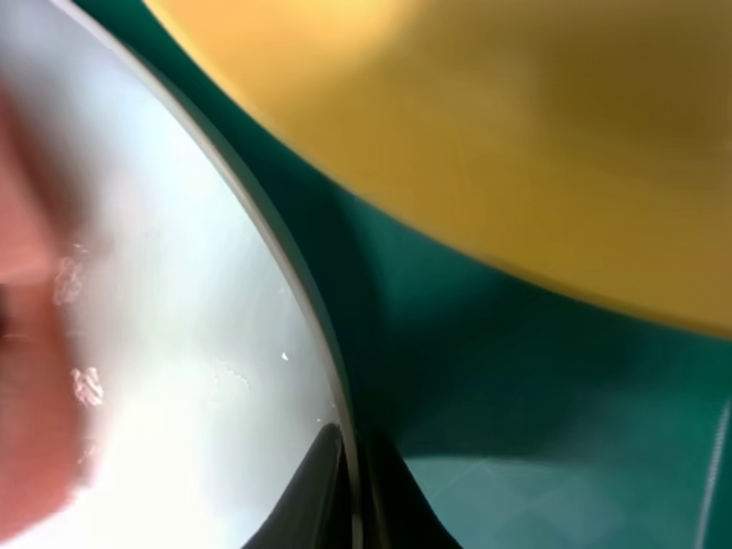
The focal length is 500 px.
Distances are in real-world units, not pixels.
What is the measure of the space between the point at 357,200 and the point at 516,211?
0.025 meters

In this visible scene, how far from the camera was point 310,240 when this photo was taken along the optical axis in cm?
8.7

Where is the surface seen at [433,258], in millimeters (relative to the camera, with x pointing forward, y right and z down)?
(83, 11, -3)

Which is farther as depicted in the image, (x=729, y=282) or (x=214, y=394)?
(x=214, y=394)

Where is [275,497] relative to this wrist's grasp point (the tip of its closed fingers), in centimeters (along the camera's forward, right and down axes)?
(0.7, -1.6, 1.2)

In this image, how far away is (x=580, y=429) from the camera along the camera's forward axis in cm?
8.7

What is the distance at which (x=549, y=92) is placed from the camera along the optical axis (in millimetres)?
71

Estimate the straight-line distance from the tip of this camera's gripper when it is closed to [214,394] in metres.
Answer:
0.030

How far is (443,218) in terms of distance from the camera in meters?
0.078

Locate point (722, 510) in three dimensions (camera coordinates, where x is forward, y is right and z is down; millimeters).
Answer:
(84, 60, 40)

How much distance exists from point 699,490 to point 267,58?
101 millimetres

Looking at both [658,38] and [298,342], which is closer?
[658,38]

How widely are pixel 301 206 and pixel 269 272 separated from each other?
0.013 m

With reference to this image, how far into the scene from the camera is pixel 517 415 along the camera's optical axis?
0.089m

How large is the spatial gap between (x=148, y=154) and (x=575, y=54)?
0.070 metres

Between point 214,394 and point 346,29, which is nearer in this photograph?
point 346,29

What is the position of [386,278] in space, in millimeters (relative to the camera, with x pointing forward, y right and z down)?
(86, 4, 1)

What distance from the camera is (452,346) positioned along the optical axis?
0.288ft

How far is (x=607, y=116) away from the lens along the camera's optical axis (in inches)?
2.81

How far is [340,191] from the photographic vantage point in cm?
8.3

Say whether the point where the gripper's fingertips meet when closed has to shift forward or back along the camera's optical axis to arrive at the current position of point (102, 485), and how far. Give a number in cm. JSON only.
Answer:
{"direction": "forward", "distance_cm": 2.0}

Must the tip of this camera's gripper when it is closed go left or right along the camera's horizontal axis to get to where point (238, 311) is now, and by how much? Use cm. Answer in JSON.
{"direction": "left", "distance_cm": 2.1}

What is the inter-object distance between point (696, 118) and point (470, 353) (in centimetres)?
4.8

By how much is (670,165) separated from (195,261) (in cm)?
7.9

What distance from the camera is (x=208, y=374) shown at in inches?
3.86
